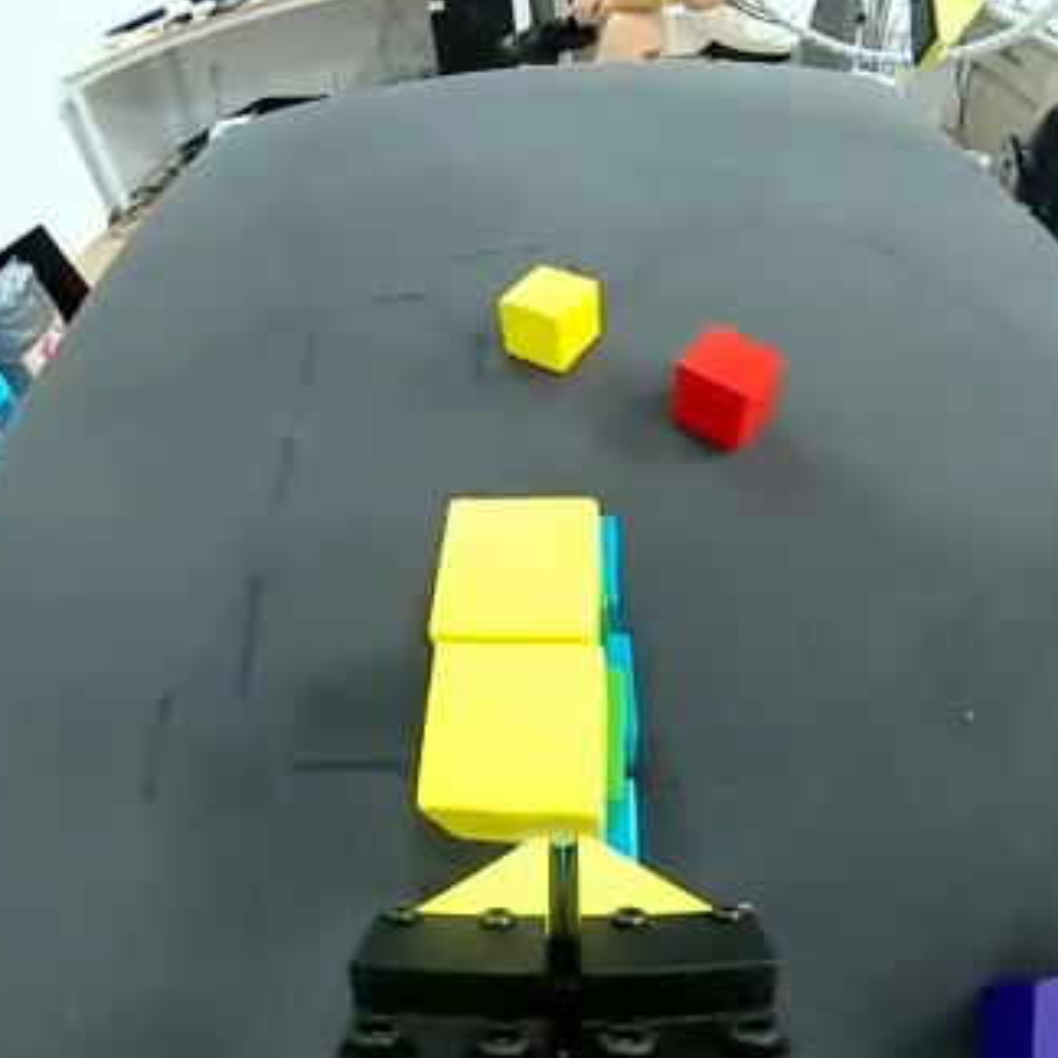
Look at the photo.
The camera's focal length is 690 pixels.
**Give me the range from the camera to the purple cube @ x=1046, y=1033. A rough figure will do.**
0.12 meters

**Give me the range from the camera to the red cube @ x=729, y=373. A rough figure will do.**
0.24 meters

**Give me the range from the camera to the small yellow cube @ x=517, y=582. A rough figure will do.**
0.13 meters

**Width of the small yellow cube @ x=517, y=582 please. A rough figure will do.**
0.03 meters

